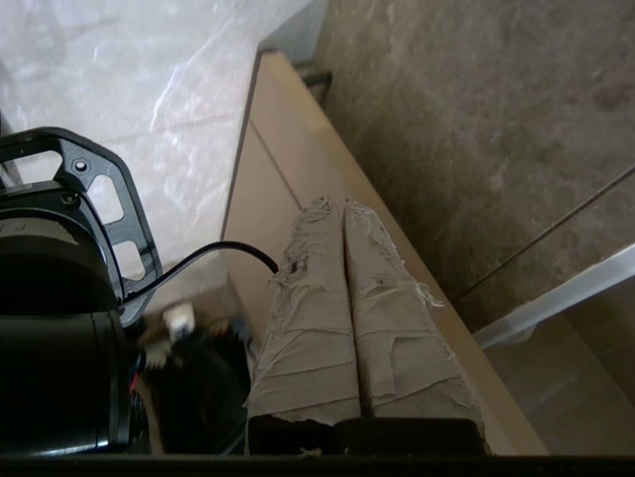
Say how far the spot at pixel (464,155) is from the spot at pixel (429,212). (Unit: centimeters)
Roughly 11.9 centimetres
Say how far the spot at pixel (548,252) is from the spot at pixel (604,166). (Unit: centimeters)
Roughly 12.1 centimetres
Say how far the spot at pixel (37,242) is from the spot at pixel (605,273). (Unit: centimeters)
Roughly 52.0 centimetres
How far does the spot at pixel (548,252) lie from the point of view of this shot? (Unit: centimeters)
Roughly 51.5 centimetres
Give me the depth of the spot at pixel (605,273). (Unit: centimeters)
Roughly 46.8 centimetres
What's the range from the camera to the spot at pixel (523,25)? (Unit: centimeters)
Roughly 45.4 centimetres
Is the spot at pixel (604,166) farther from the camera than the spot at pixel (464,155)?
No
